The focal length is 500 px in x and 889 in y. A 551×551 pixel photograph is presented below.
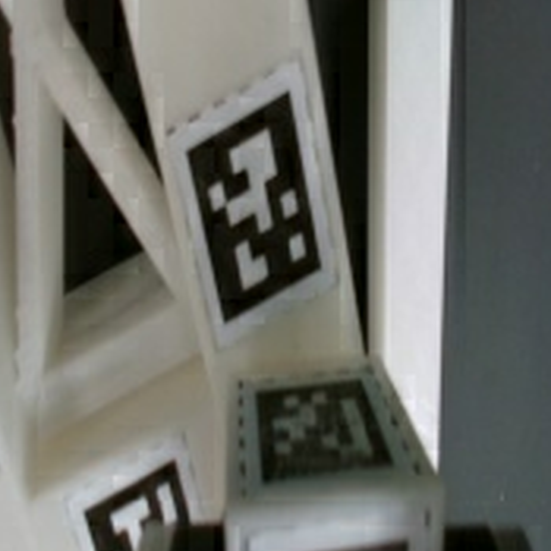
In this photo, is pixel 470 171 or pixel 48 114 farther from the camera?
pixel 470 171

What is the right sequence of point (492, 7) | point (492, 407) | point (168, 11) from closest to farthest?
point (168, 11), point (492, 7), point (492, 407)

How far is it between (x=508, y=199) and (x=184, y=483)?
153 mm

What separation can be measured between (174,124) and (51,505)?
5.3 centimetres

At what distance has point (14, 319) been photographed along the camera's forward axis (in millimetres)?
108

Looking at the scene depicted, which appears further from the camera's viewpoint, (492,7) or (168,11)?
(492,7)

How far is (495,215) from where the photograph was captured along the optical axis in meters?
0.20

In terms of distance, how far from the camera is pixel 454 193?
19.7cm

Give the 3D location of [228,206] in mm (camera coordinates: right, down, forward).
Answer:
(-9, -7, 94)

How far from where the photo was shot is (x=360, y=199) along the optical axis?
19.6 cm

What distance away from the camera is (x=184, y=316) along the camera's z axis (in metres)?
0.10

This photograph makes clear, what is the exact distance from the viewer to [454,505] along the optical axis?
0.726 feet

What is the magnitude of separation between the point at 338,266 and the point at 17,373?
2.72 inches

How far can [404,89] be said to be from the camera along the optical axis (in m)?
0.16

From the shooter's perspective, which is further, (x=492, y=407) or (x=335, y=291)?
(x=492, y=407)

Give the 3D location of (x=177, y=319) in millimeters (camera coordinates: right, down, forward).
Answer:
(-20, 5, 105)

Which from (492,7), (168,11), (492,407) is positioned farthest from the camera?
(492,407)

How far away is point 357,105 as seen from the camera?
0.624 ft

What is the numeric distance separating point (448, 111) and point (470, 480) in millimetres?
105

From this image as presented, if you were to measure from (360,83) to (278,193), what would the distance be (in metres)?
0.10

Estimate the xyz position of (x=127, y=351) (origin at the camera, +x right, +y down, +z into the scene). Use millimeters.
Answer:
(-31, 9, 107)

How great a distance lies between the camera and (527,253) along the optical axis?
203 mm

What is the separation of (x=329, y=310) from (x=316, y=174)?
0.61 inches
